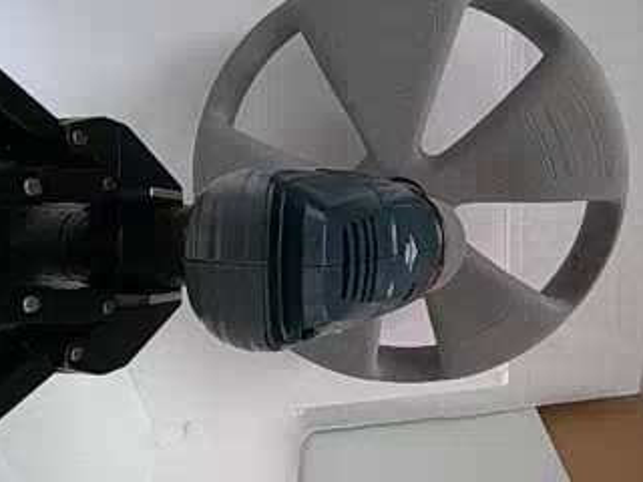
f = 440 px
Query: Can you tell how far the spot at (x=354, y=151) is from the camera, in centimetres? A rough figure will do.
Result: 37
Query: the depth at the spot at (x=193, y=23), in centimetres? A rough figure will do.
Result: 34
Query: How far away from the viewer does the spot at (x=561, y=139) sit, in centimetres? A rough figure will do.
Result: 24
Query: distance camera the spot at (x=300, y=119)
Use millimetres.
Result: 361
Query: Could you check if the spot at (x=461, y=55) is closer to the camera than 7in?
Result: no
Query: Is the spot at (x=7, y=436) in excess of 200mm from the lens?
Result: yes
